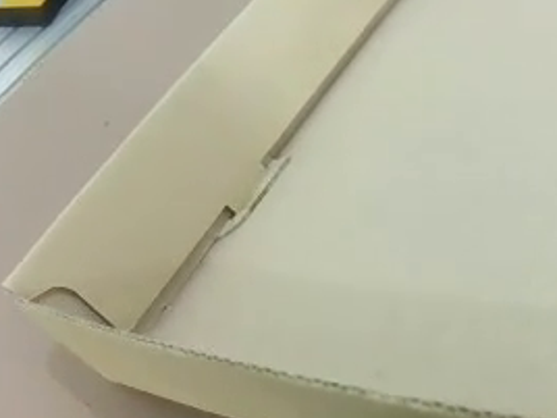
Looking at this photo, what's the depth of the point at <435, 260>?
0.153 meters

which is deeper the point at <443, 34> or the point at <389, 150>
The point at <443, 34>

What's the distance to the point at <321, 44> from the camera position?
0.300 meters

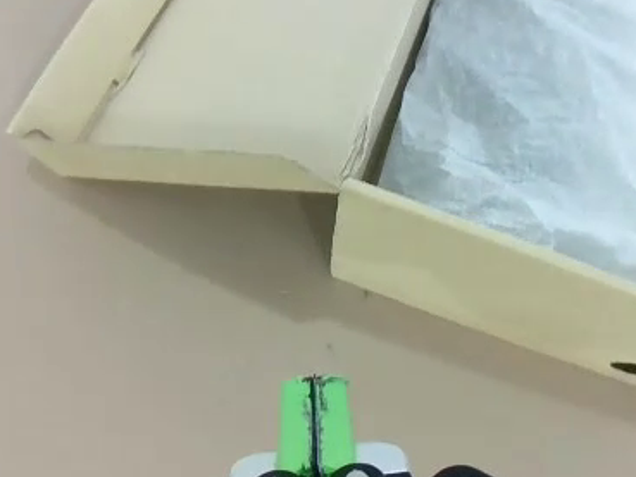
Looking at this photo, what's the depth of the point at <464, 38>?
0.324 meters

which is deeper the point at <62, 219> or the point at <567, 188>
The point at <62, 219>

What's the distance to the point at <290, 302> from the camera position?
0.342 meters

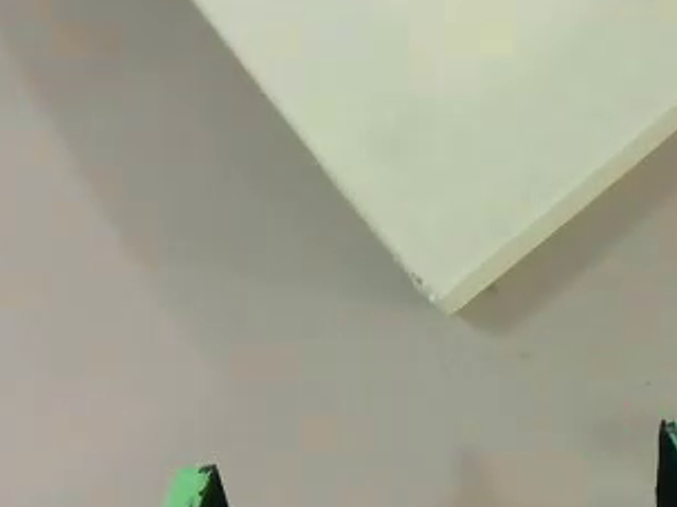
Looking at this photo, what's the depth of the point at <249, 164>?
0.419 meters

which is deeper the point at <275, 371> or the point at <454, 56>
The point at <275, 371>

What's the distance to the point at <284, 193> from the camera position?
0.413 meters

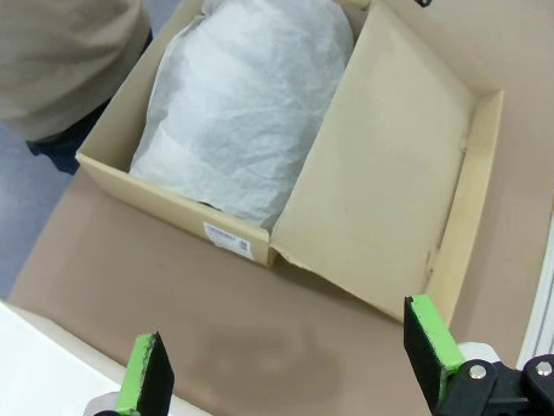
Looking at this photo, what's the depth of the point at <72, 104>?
0.641 meters

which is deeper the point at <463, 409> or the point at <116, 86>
The point at <116, 86>

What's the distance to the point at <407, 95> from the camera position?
0.485 meters

